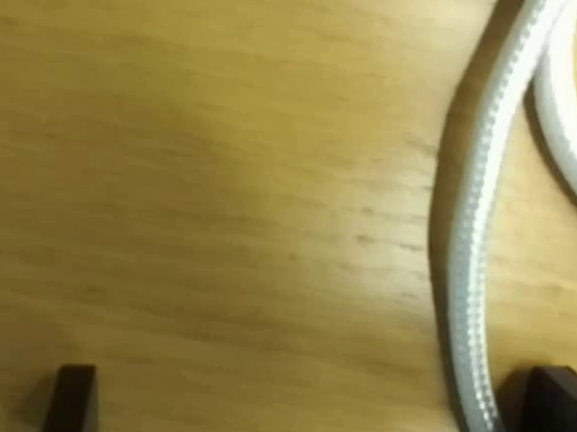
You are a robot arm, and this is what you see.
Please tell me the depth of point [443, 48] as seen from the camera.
6.2 in.
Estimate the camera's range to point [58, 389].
5.4 in.
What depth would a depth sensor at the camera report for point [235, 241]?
6.2 in.
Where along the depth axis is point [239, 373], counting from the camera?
6.3 in.
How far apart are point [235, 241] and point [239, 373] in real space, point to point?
1.1 in.
